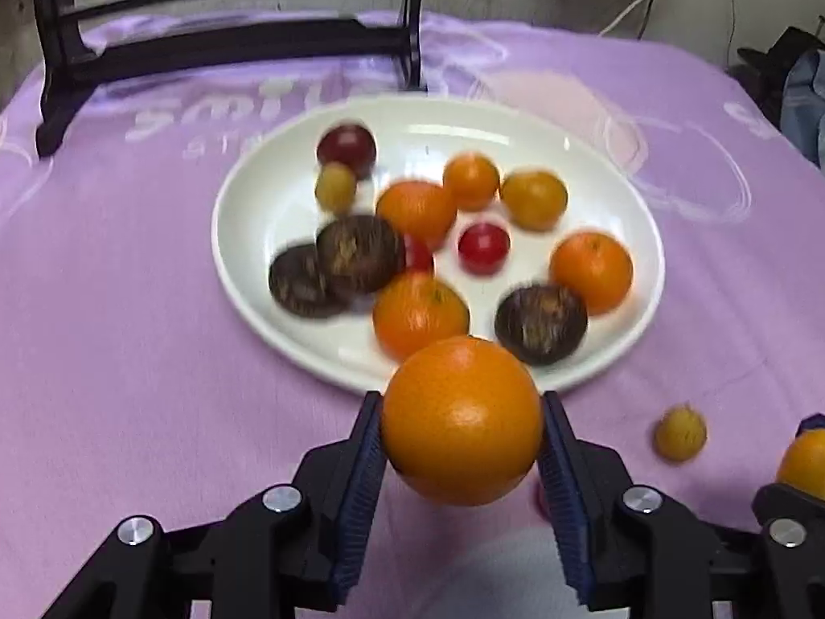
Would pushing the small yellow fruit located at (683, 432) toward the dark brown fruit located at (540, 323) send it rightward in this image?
no
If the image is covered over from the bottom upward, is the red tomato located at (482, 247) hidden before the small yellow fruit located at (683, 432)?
no
